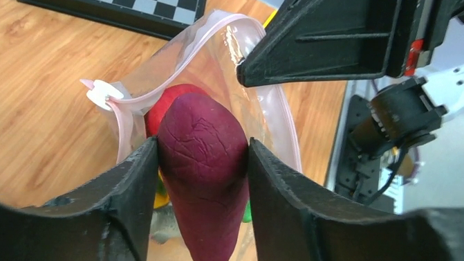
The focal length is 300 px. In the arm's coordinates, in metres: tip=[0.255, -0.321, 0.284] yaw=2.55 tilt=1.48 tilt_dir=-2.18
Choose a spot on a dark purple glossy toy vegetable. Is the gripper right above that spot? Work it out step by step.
Dark purple glossy toy vegetable: pixel (204, 183)
Going straight down, the gripper lands at: (203, 144)
Error right in the picture ~ -0.001 m
Error up in the picture ~ -0.021 m
Picture right, in the arm's axes = (cos(yaw), sin(yaw)) = (cos(2.55), sin(2.55)) = (-0.830, 0.558)
Picture up, in the arm's axes = (-sin(yaw), cos(yaw)) = (-0.558, -0.830)
Move = error right * picture right + error up * picture up = -0.001 * (-0.830, 0.558) + (-0.021) * (-0.558, -0.830) = (0.013, 0.017) m
New position = tip + move = (0.255, -0.321) + (0.013, 0.017) = (0.268, -0.304) m
Length of the move = sqrt(0.013**2 + 0.017**2) = 0.021 m
Lined up (within 0.02 m)? 0.021 >= 0.02, so no
